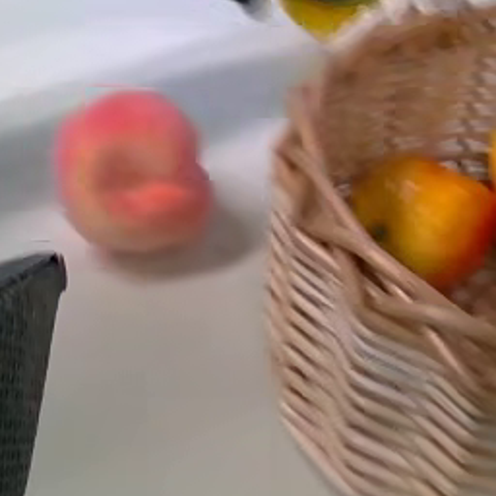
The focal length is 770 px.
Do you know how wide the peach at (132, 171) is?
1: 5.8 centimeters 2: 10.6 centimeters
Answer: 1
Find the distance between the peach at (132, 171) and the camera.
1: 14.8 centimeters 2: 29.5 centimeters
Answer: 2
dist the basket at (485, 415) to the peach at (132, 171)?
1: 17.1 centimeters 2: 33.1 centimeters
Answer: 1
